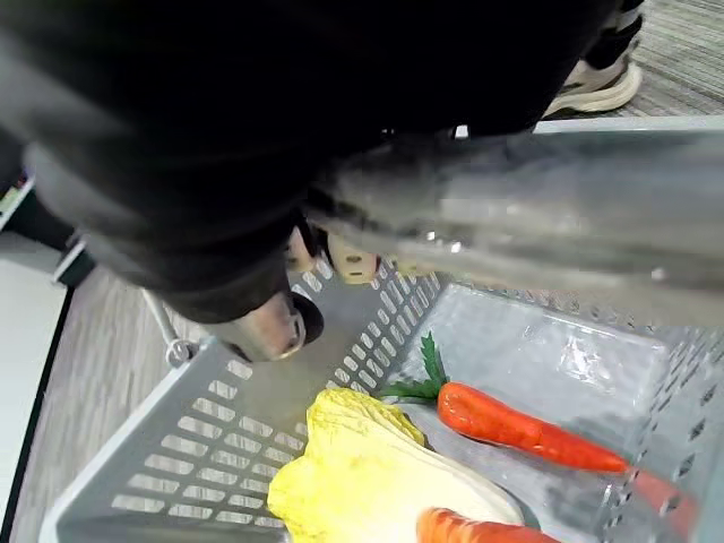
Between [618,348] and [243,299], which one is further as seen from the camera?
[618,348]

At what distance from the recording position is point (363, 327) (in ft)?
0.968

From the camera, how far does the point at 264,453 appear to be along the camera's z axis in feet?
0.833

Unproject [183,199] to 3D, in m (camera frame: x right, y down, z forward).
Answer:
(-0.027, -0.014, 0.055)

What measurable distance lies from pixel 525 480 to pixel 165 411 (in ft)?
0.850

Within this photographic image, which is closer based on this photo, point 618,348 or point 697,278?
point 697,278

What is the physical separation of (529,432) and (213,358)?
0.229 metres

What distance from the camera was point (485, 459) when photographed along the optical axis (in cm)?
27.9

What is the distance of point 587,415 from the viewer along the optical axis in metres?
0.260

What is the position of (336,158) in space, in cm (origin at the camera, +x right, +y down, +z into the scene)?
(-0.4, -2.6, 7.1)

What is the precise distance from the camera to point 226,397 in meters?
0.223

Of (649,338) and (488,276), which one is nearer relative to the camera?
(488,276)

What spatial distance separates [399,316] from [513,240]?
0.894 ft

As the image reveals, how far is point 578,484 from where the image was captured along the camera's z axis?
24.4 centimetres

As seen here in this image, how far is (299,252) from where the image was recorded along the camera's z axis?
3.55 inches

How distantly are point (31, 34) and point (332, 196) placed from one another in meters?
0.050

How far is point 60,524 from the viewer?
179mm
